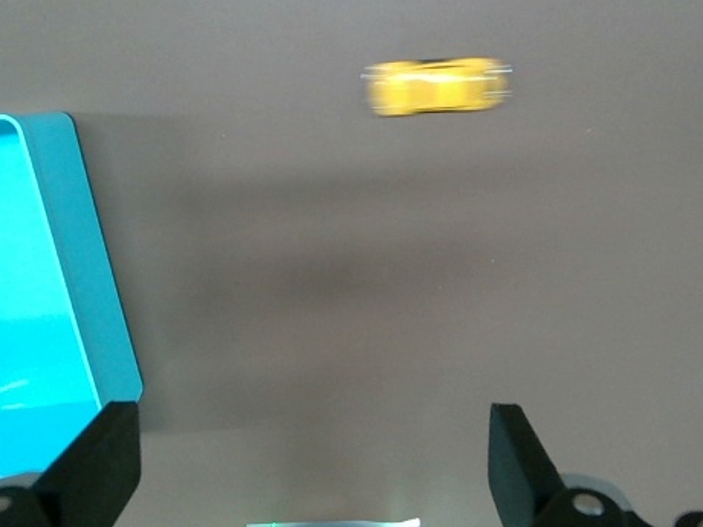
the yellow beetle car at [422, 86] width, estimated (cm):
4.6
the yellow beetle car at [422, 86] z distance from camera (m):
0.542
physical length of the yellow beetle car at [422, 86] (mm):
129
